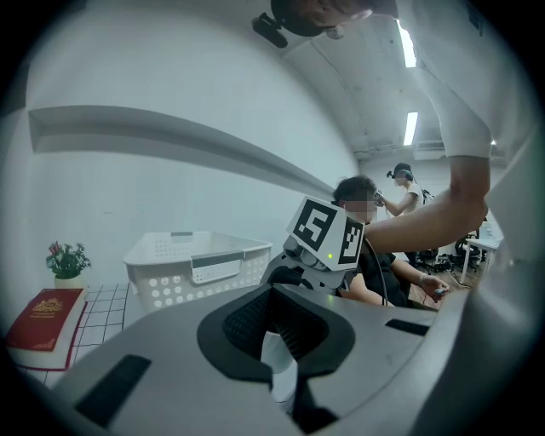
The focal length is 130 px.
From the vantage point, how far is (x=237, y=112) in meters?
0.617

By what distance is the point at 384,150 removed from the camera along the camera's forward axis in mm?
2561

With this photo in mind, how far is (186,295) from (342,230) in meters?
0.204

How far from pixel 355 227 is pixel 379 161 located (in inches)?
181.93

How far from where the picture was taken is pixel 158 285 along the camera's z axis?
0.355 ft

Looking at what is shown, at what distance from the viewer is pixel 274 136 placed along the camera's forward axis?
0.837 meters

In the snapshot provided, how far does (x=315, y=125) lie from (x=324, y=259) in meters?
1.793

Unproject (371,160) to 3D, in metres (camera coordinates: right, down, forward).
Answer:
(3.075, -1.781, 3.202)

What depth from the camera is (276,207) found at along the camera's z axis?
1.032 meters

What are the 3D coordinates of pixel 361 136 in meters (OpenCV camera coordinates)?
(2.134, -1.946, 2.409)

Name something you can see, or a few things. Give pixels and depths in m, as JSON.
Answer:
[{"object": "basket", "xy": [196, 269], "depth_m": 0.142}]

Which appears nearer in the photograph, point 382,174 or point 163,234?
point 163,234

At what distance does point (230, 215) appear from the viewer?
75.2cm

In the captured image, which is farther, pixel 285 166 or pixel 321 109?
pixel 321 109

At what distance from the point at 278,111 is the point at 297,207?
868mm

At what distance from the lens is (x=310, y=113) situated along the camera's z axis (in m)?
1.300

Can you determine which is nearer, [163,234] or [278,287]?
[278,287]

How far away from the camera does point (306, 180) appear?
1.355 m
